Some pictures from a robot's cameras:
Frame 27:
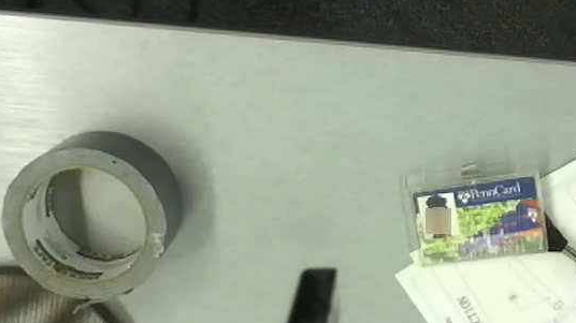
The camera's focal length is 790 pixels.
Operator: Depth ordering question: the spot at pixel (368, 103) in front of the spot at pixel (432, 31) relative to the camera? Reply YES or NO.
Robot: YES
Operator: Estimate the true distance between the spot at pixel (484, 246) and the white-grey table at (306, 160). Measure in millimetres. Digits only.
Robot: 138
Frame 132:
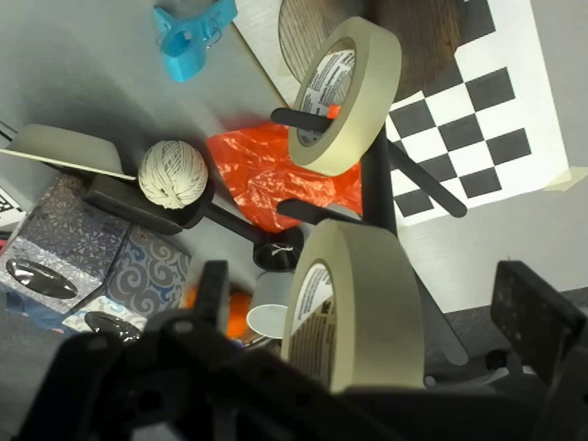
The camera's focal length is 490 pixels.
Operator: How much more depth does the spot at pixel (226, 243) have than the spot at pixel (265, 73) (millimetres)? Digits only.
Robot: 201
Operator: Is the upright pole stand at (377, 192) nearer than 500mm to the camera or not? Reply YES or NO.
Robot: YES
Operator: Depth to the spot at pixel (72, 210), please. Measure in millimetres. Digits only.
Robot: 613
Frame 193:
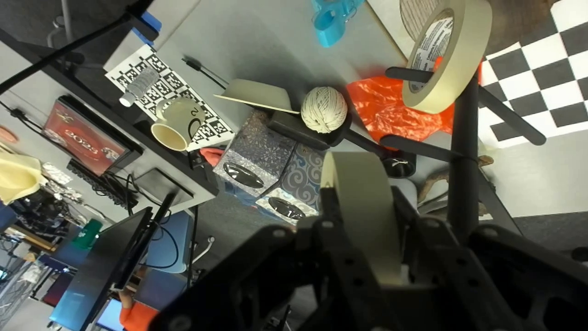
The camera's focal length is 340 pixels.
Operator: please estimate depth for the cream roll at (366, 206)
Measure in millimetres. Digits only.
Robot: 154
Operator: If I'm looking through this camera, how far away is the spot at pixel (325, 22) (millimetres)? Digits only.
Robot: 422
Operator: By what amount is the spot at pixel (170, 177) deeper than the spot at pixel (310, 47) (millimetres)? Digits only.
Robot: 608
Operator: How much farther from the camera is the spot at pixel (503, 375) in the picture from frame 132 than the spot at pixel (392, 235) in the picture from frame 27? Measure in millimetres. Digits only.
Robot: 1690
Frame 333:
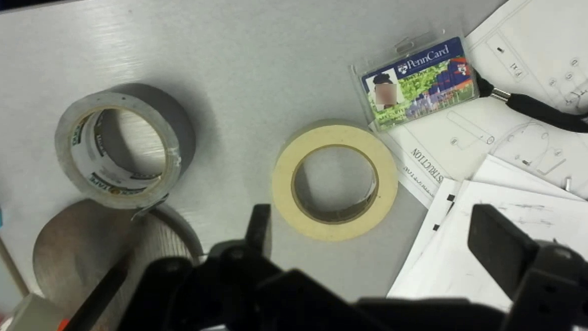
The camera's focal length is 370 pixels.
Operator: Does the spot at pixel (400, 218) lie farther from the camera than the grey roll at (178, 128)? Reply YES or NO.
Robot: YES
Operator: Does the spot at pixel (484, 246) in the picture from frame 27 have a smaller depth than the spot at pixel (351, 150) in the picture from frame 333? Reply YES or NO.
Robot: NO
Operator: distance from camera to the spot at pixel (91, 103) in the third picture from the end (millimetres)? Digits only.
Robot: 570
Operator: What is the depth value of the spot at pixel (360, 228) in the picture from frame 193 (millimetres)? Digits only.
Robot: 150
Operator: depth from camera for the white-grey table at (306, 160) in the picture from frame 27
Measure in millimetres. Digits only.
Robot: 550
